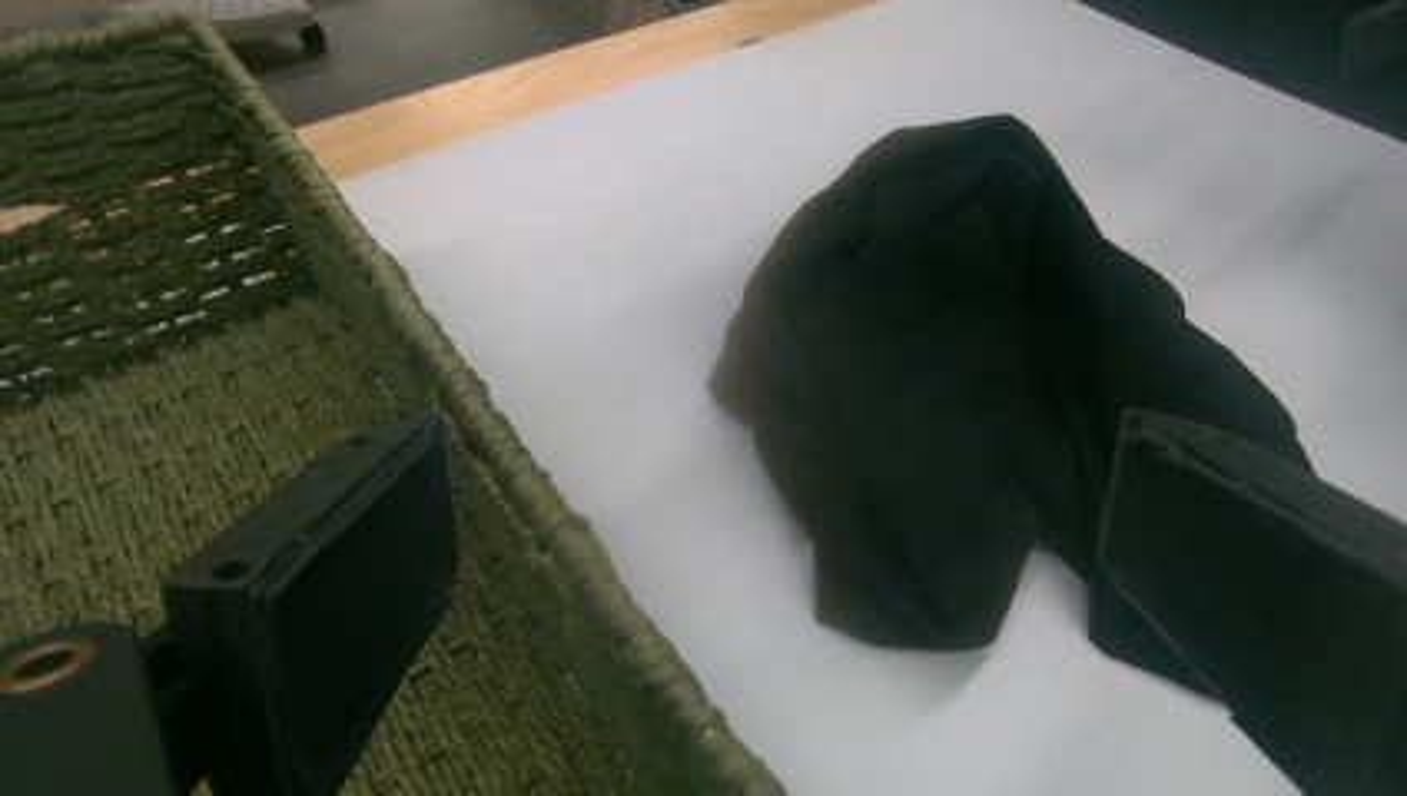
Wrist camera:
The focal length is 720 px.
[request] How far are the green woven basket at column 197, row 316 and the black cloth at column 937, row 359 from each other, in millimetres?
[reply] 286 millimeters or so.
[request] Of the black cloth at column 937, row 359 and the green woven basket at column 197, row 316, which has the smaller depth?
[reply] The black cloth is closer to the camera.
